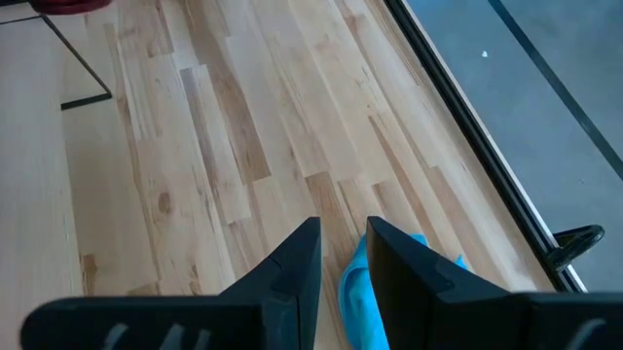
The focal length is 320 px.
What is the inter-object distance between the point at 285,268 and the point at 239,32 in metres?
0.587

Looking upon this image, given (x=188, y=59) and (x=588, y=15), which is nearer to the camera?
(x=188, y=59)

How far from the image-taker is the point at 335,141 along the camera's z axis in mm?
501

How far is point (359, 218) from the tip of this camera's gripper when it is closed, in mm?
356

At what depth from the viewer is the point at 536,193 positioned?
57.95 inches

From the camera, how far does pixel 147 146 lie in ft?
1.551

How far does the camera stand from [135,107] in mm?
495

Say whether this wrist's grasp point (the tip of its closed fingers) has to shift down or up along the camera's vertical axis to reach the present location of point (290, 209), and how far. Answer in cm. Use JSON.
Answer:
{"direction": "down", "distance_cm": 2.9}

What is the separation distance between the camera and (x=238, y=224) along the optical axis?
1.446ft

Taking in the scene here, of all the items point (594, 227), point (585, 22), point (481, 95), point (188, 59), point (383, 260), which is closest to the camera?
point (383, 260)

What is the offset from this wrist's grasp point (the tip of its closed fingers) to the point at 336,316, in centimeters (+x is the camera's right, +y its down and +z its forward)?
(1.4, 16.3, 30.0)

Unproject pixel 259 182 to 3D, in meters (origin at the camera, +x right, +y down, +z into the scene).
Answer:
(-0.085, 0.008, 0.465)

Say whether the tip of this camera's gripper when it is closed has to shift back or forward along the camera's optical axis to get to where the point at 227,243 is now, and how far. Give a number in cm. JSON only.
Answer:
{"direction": "forward", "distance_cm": 32.1}

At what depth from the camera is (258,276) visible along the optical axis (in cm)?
6.5

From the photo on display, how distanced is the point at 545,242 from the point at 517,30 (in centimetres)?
191.4

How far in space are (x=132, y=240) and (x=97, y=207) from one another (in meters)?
0.072

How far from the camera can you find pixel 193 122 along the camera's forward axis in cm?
49.3

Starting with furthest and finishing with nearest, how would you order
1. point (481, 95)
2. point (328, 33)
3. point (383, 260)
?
point (481, 95)
point (328, 33)
point (383, 260)

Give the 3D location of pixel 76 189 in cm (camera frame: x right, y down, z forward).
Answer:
(-33.8, 1.8, 44.0)

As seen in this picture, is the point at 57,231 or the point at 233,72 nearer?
the point at 57,231

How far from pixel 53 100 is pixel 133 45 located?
0.187 meters

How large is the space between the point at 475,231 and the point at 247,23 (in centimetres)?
52.3

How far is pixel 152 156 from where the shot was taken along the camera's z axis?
18.40 inches

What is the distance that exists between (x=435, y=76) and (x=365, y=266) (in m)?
0.363

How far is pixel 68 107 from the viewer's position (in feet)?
1.591

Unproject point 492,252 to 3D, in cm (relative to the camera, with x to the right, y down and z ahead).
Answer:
(25.3, 11.0, 45.5)

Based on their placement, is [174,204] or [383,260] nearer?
[383,260]
